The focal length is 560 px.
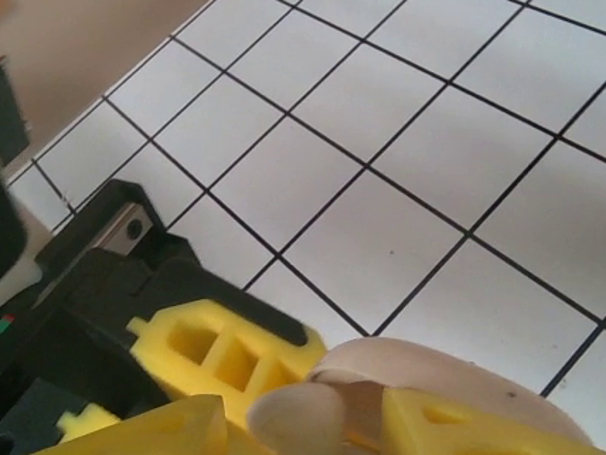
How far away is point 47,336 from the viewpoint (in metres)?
0.127

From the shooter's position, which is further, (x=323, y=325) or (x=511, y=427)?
(x=323, y=325)

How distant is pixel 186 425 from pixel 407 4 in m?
0.514

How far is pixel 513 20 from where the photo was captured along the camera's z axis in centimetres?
47.2

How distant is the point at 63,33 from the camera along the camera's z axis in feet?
1.971

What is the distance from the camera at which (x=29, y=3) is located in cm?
56.6

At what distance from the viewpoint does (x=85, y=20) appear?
60.9 cm

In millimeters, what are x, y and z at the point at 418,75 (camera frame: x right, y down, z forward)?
(98, -129, 475)

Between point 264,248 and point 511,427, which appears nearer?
point 511,427

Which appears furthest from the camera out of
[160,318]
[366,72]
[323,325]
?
[366,72]

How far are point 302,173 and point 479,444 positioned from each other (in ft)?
1.309

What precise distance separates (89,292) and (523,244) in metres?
0.316

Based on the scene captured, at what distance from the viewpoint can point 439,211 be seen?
0.408 m

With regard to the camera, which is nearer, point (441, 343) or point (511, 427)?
point (511, 427)

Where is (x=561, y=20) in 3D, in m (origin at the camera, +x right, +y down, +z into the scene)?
(0.211, -0.169, 0.456)

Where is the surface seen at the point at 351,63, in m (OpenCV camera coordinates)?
(0.044, -0.149, 0.506)

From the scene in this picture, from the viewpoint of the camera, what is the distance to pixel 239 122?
51.3 cm

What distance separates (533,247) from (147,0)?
509 mm

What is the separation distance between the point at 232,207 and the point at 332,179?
0.087m

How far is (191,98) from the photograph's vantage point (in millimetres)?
550

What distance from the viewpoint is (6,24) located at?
56.2 cm

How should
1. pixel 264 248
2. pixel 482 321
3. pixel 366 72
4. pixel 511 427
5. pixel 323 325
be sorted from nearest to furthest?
pixel 511 427, pixel 482 321, pixel 323 325, pixel 264 248, pixel 366 72

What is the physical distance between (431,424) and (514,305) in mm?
307
